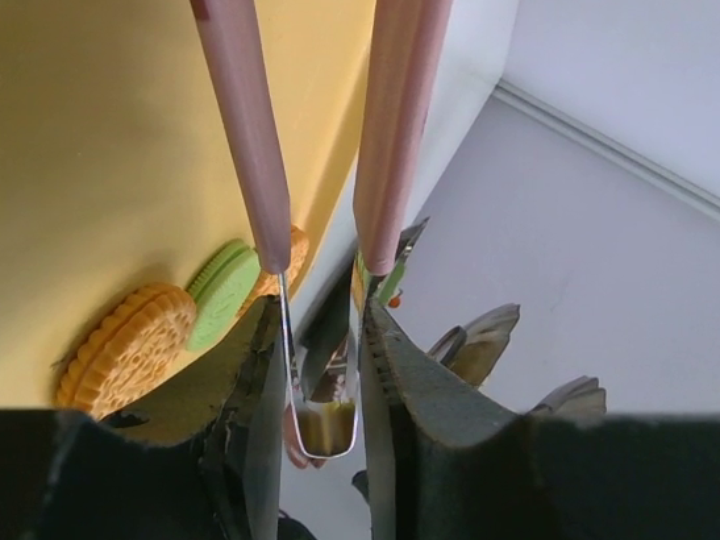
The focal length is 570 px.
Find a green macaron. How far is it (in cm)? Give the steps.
Location: (223, 283)
Edges: (186, 347), (245, 243)
Size in pixels = √((245 - 186)² + (347 - 243)²) = 120 px
Real size ≈ 4.3 cm
Distance = focal length · real size / size in pixels = 570 · 4.3 / 120 = 20.4 cm
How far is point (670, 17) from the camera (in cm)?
48.4
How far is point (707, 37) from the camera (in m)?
0.48
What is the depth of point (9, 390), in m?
0.13
